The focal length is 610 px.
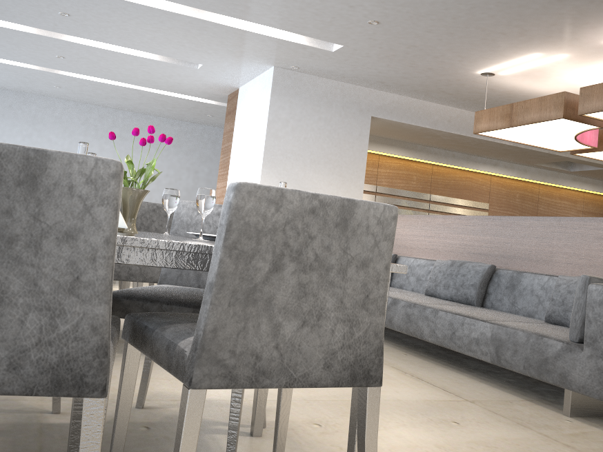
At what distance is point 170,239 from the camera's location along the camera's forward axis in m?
1.34

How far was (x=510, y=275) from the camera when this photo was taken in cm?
414

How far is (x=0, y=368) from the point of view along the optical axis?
0.94 m

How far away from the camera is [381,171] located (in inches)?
337

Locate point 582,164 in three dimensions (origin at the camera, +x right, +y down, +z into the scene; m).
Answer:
(4.26, -0.94, 9.17)

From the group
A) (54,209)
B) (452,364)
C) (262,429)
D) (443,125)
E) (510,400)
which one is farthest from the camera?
(443,125)

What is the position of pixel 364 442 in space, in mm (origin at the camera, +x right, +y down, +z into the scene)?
(130, 445, 1285)

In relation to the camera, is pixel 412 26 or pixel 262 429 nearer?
pixel 262 429

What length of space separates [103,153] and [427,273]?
6967 millimetres

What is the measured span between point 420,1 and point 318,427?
3.30 metres

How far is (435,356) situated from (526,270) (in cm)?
88

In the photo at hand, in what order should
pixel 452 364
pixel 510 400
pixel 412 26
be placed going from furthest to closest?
pixel 412 26 → pixel 452 364 → pixel 510 400

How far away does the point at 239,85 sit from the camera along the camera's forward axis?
7.56m

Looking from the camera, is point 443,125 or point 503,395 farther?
point 443,125

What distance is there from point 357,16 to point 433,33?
27.1 inches

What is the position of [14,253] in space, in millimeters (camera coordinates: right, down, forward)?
(-436, 41, 932)

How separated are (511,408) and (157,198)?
8.53m

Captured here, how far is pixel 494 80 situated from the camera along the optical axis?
6155 millimetres

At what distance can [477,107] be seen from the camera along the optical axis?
24.0ft

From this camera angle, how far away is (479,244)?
4709 millimetres

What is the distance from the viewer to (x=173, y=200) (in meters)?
1.81

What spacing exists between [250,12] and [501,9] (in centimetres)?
201

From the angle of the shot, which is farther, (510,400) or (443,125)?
(443,125)
